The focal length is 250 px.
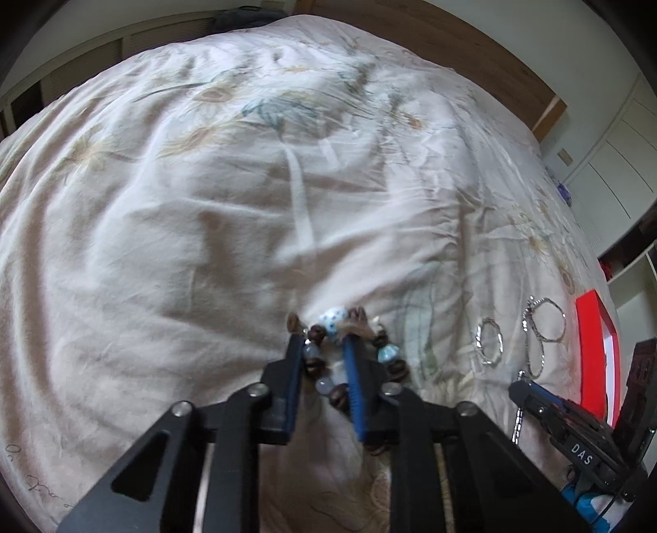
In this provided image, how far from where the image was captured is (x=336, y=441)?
3.26 inches

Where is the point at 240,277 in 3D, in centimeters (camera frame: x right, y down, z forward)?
(-3.9, 0.1, 11.3)

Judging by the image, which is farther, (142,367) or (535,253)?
(535,253)

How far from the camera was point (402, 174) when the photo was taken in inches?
7.73

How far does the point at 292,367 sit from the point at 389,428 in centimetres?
4.2

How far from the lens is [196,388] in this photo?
85 millimetres

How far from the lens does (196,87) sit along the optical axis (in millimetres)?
219

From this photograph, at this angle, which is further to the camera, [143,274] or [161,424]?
[143,274]

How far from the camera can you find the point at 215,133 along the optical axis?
0.145m

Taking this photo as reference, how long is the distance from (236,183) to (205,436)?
125 millimetres

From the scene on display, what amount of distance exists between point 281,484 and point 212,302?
8.1cm

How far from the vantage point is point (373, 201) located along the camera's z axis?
0.167 meters

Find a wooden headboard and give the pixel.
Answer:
(451, 37)

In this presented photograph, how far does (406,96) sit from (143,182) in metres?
0.523

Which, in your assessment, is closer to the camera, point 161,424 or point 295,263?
point 161,424

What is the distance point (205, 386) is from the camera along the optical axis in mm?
87

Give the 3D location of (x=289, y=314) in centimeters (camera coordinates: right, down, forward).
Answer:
(-1.6, 1.8, 11.5)

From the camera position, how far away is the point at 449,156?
9.22 inches
